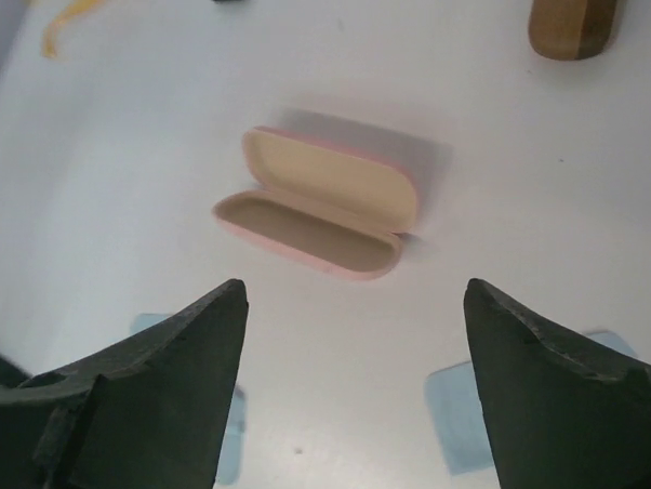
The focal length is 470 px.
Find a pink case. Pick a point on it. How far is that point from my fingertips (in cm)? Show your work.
Where the fingertips would meet: at (355, 288), depth ≈ 14.9 cm
Pink case: at (329, 211), depth ≈ 38.5 cm
Ahead = object depth − fingertip depth = 38.5 − 14.9 = 23.6 cm
Right of the fingertips ≈ -2.4 cm
Down from the fingertips ≈ -3.6 cm
Total distance = √(ahead² + right² + down²) = √(23.6² + (-2.4)² + (-3.6)²) = 24.0 cm
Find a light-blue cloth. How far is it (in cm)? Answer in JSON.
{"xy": [450, 387], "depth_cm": 32.3}
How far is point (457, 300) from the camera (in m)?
0.333
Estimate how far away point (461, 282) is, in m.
0.335
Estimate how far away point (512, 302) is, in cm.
12.0
